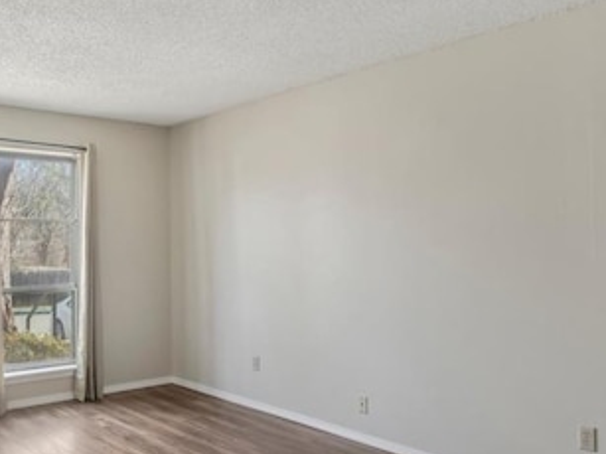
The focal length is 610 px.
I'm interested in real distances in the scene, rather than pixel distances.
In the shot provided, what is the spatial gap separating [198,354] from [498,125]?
3.32 meters

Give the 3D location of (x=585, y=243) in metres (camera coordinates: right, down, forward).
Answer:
(1.38, 0.09, 3.41)

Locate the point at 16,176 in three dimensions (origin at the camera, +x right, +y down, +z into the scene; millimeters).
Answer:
(-2494, -447, 5020)

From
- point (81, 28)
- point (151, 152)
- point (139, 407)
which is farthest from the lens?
point (151, 152)

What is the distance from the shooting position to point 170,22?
10.8 feet

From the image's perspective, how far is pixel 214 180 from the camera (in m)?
5.54

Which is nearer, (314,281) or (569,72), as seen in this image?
(569,72)

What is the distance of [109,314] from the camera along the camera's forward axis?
546 cm

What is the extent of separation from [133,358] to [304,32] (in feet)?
11.5

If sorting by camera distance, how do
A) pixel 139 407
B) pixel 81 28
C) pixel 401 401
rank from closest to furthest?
pixel 81 28, pixel 401 401, pixel 139 407

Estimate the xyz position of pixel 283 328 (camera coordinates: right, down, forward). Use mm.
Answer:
(-175, 807, 4868)

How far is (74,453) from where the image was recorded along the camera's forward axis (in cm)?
375

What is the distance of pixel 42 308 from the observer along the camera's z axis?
5157mm

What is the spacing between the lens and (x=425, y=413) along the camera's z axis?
13.1 ft

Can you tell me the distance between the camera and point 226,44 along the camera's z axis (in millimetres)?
3711

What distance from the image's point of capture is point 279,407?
16.0ft

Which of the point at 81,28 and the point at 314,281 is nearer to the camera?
the point at 81,28

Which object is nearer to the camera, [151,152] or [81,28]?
[81,28]

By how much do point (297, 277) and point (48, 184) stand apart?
7.91 feet

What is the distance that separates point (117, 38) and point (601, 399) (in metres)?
3.20

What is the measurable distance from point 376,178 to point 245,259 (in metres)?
1.45

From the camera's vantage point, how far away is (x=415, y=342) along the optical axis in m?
4.05

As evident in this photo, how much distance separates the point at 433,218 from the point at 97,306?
298 centimetres
